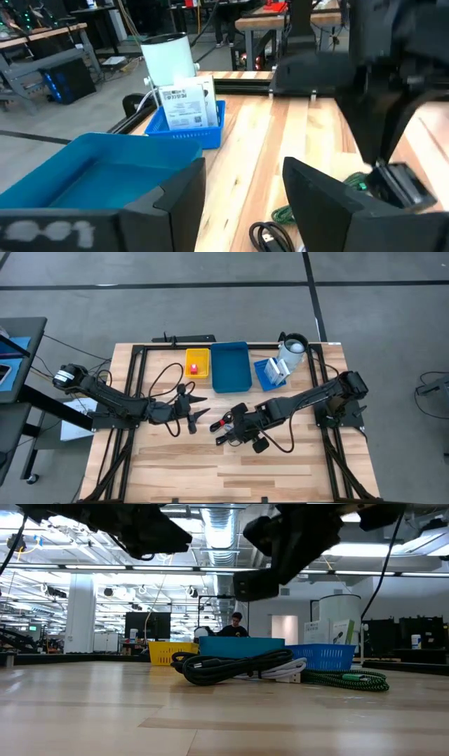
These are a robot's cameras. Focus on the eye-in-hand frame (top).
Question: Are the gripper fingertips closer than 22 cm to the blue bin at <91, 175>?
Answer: no

